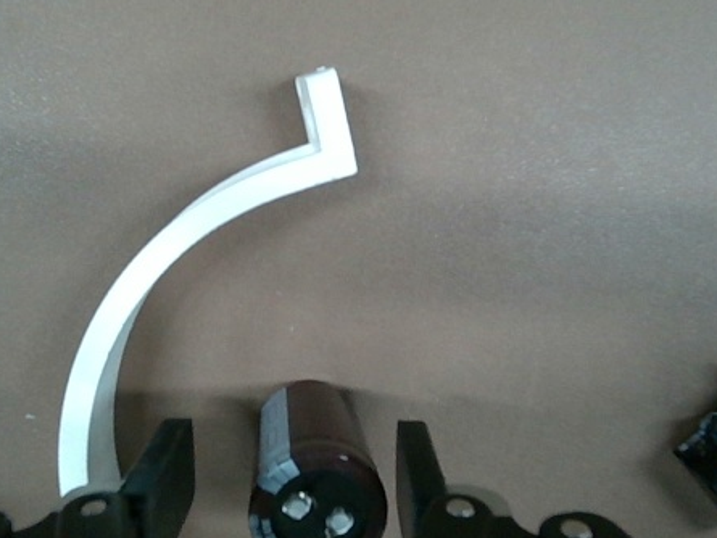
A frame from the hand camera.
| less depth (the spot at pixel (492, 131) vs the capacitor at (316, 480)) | The capacitor at (316, 480) |
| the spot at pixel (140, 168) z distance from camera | 16.3 cm |
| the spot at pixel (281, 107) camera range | 16.5 cm |
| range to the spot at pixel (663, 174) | 18.2 cm |
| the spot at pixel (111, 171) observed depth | 16.2 cm |
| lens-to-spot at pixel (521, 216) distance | 17.8 cm |
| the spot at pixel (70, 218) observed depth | 16.2 cm |
